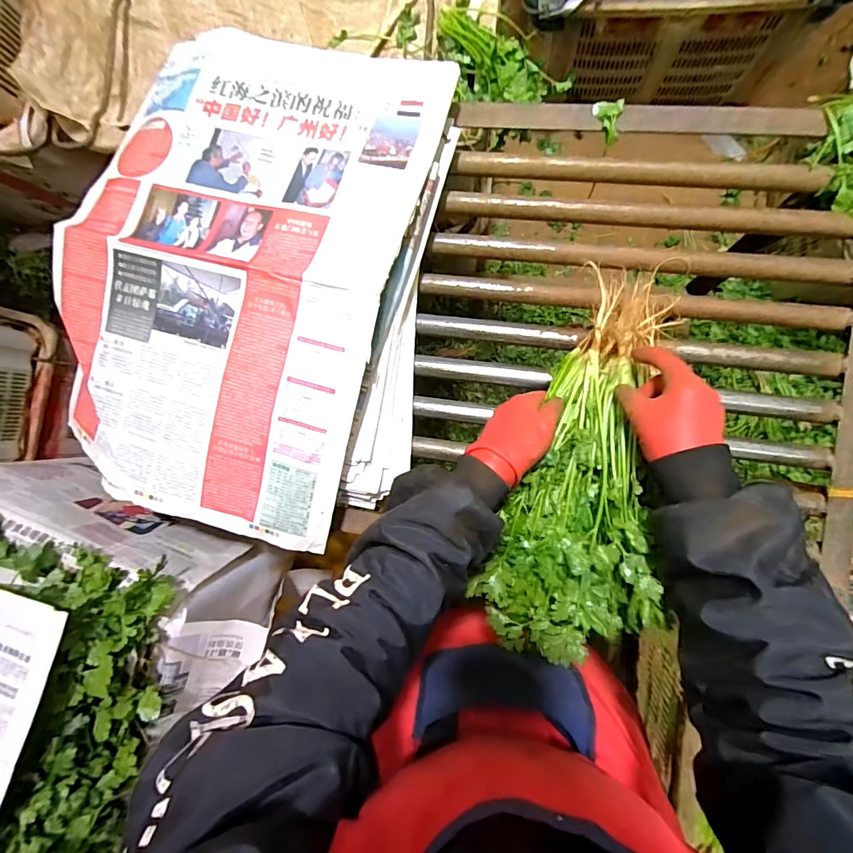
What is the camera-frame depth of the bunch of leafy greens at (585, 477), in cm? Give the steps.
Edge pixels: (655, 274), (513, 650)
Physical size parallel to the image plane ≈ 39.7 cm
Apparent size = √((655 - 513)² + (650 - 274)²) = 402 px
Focal length ≈ 440 px
Distance = focal length · physical size / apparent size = 440 · 39.7 / 402 = 43.5 cm
